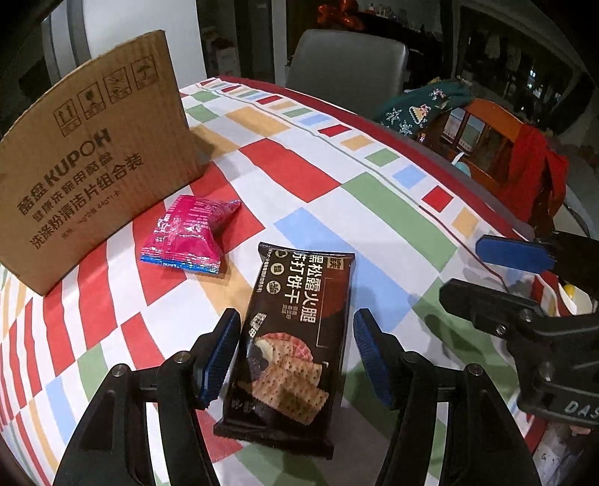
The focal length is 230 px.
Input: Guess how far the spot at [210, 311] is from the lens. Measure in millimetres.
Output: About 135 millimetres.
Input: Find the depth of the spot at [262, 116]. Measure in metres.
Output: Roughly 0.279 metres from the viewpoint.
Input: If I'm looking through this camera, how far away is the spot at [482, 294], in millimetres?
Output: Depth: 76 millimetres.
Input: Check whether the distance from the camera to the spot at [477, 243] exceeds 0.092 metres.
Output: yes
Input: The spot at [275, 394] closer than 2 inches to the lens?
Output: no
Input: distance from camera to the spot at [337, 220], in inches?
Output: Estimated at 6.8 inches.
